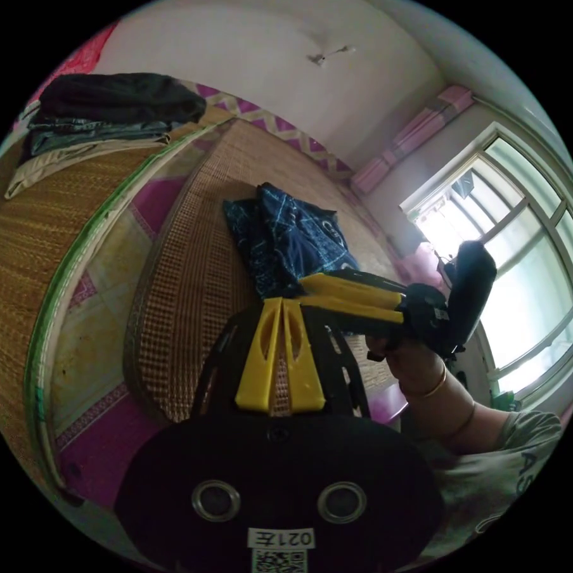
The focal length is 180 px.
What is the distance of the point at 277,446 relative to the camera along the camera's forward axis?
40 millimetres

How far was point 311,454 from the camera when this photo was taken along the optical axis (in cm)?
3.8

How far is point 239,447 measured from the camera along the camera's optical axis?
39mm

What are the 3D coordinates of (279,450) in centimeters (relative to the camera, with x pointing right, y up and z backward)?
(-0.2, -4.9, -3.9)

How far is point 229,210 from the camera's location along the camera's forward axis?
15.12 inches

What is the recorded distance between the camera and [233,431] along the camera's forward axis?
0.144 feet

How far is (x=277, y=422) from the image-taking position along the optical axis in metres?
0.05

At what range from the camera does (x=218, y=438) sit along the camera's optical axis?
0.135 feet

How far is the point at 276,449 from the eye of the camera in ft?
0.13

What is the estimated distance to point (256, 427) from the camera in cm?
4.6
